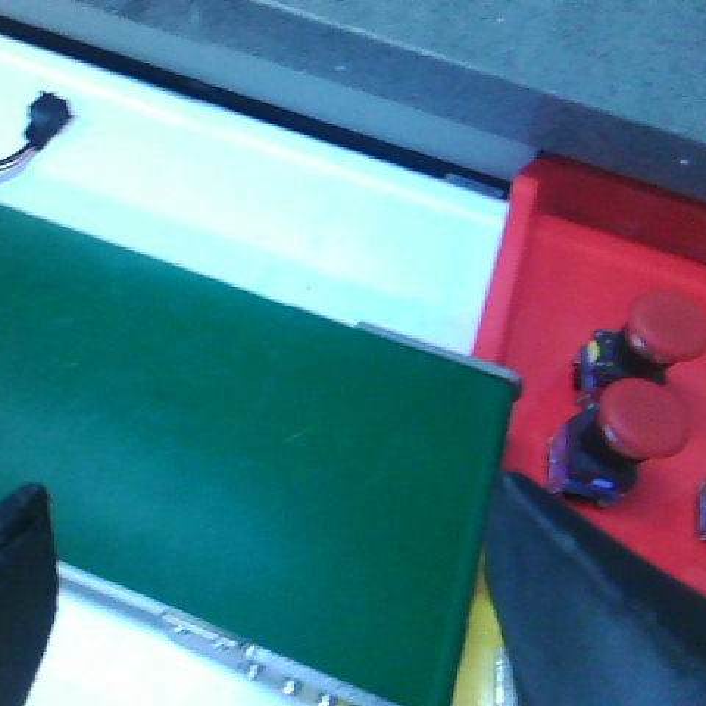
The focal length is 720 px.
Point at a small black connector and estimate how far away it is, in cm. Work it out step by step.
Location: (50, 116)
Endpoints: (26, 140), (62, 99)
Apparent size = √((62 − 26)² + (140 − 99)²) = 55 px
True size ≈ 3.6 cm
Distance from the camera = focal length × true size ÷ apparent size = 720 × 3.6 ÷ 55 = 47.1 cm
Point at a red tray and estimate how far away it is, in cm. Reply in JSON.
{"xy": [592, 239], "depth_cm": 45.8}
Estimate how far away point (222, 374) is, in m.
0.324
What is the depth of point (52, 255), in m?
0.347
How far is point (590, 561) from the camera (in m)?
0.087
